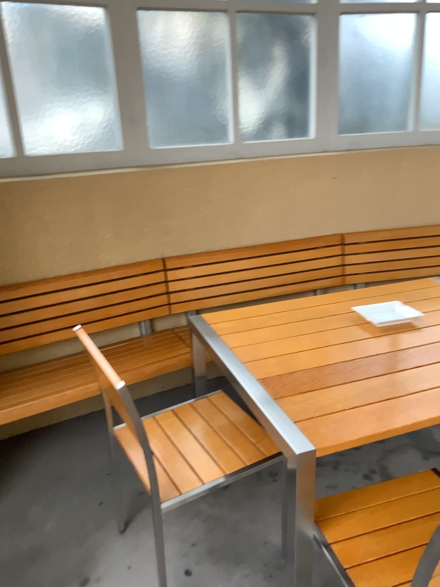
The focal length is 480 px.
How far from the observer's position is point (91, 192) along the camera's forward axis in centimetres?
232

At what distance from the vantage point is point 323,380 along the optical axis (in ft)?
4.56

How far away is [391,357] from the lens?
152 cm

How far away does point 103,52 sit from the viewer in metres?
2.33

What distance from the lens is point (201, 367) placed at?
75.9 inches

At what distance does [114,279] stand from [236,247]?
713 millimetres

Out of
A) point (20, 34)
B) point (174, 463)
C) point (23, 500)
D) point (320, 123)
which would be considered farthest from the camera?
point (320, 123)

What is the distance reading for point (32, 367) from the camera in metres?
2.33

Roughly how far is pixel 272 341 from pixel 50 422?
1.28 metres

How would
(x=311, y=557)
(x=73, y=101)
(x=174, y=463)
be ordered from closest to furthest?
1. (x=311, y=557)
2. (x=174, y=463)
3. (x=73, y=101)

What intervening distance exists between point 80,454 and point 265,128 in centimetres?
200

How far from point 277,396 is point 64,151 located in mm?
1702

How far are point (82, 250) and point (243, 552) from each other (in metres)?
1.51

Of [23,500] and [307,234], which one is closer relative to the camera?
[23,500]

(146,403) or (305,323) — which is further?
(146,403)

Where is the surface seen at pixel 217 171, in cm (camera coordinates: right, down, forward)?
(-1, -61, 258)

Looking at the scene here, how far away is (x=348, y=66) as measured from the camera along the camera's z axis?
9.28 feet

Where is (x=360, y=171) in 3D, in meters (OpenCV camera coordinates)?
(0.83, -0.68, 2.84)

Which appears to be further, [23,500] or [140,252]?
[140,252]

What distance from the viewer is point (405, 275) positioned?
9.65ft

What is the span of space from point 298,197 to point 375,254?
60cm

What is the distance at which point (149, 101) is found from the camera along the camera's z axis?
2.51 meters

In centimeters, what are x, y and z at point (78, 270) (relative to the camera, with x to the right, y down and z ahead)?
(-70, -8, 239)
